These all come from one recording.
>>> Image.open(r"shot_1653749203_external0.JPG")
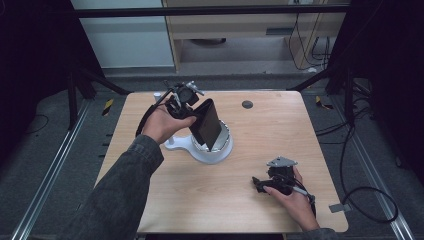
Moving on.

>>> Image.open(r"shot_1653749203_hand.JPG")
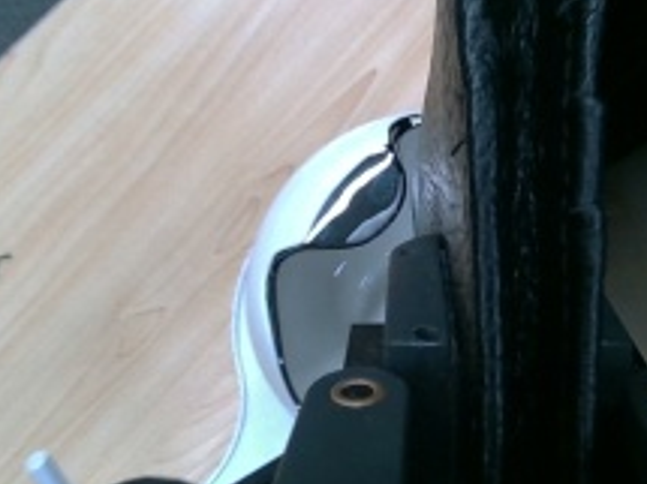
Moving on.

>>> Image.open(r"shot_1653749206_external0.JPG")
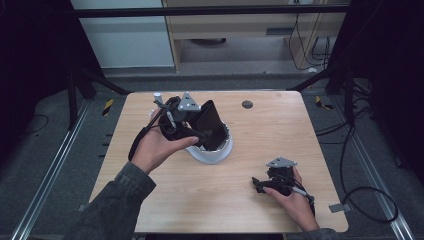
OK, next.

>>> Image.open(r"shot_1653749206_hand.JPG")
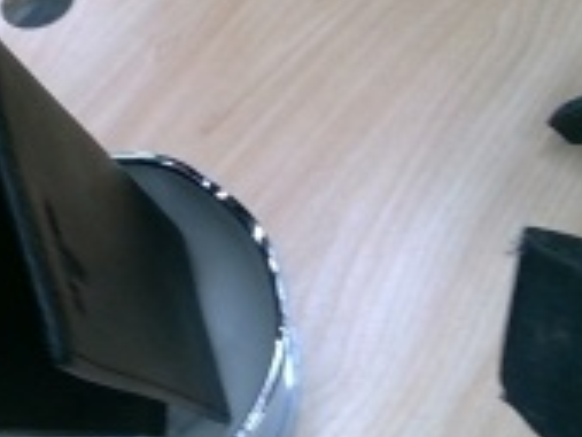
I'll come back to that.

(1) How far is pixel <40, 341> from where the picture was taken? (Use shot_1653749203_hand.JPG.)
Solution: around 0.349 m
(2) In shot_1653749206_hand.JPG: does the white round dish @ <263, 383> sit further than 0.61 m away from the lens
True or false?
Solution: false
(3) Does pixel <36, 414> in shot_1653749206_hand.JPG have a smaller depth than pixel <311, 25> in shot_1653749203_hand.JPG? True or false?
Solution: true
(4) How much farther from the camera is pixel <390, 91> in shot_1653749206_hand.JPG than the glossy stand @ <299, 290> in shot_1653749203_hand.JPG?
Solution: 0.205 m
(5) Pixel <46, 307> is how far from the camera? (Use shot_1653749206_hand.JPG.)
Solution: around 0.130 m
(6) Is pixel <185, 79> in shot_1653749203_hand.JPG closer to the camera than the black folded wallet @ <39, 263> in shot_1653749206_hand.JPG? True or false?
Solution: false
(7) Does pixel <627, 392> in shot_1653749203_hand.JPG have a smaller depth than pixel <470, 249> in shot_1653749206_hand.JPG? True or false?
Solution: true
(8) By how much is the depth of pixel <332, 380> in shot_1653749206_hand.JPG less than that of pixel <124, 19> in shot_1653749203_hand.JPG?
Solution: 0.063 m
